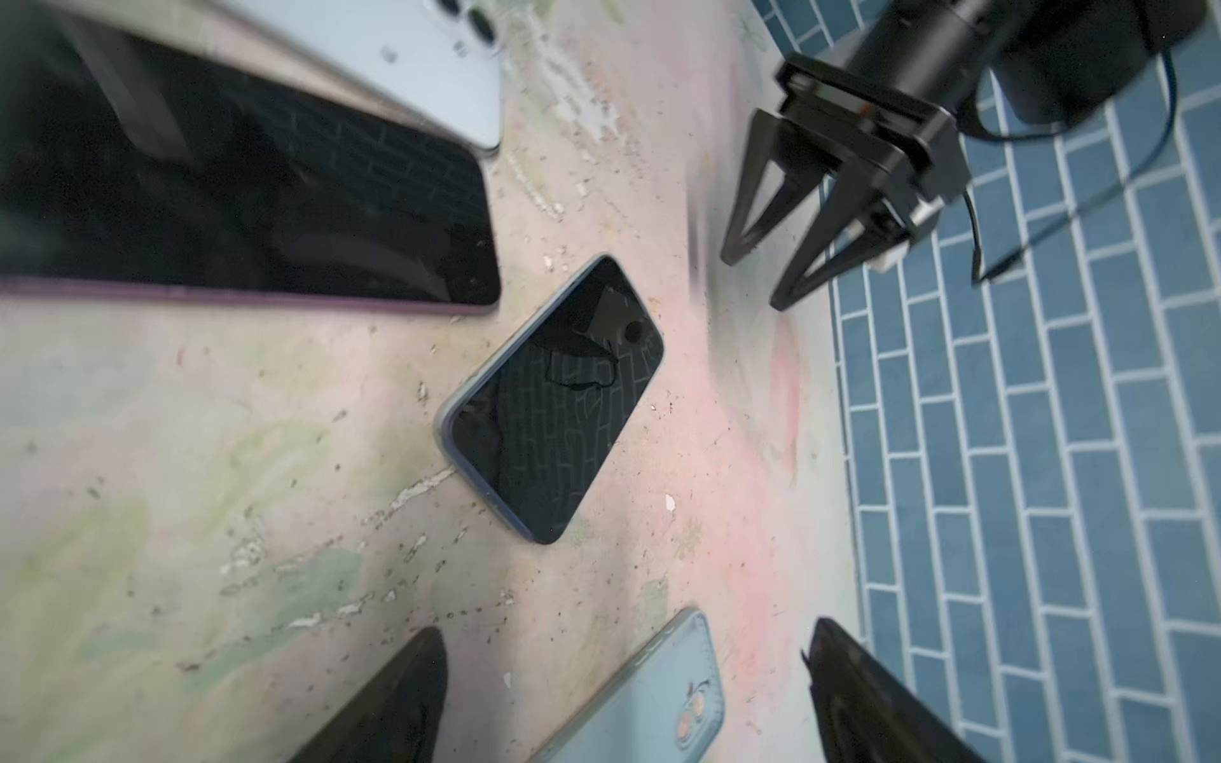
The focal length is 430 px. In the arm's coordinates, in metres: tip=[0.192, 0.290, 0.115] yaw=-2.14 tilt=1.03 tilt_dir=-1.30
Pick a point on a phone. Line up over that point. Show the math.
Phone: pixel (531, 422)
Spot straight below the gripper: (412, 589)
Gap right in the picture ≈ 0.045 m
Gap up in the picture ≈ 0.063 m
Picture right, in the arm's axes = (cos(yaw), sin(yaw)) = (cos(-2.14), sin(-2.14)) = (-0.539, -0.842)
Picture up, in the arm's axes = (-sin(yaw), cos(yaw)) = (0.842, -0.539)
Move = gap right × picture right + gap up × picture up = 0.045 × (-0.539, -0.842) + 0.063 × (0.842, -0.539) = (0.029, -0.072) m
Target = tip + move = (0.192, 0.290) + (0.029, -0.072) = (0.221, 0.218) m
Distance to move = √(0.029² + (-0.072)²) = 0.078 m
Lined up to begin with (within 0.02 m)? 0.078 ≥ 0.02, so no
